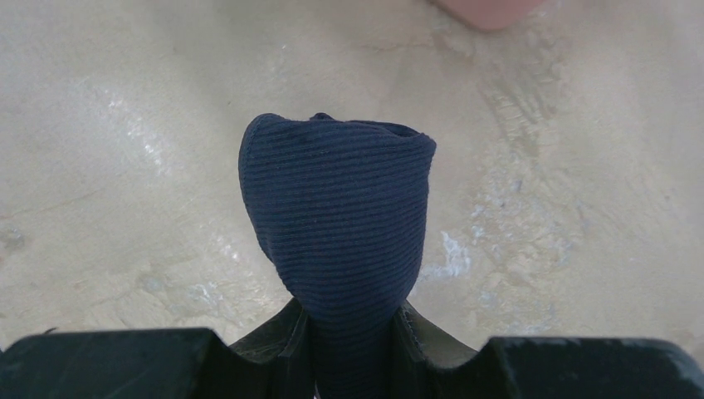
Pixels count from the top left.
Estimate how far from the lens the spot at <244, 128> is.
[A] 112 mm
[B] 231 mm
Answer: B
Checking: how far is the spot at <212, 234> from my camera right now?
[A] 236 mm
[B] 88 mm
[C] 144 mm
[D] 54 mm
Answer: A
Give the depth of the spot at <171, 21> relative to the camera.
[A] 446 mm
[B] 110 mm
[C] 54 mm
[D] 221 mm
Answer: D
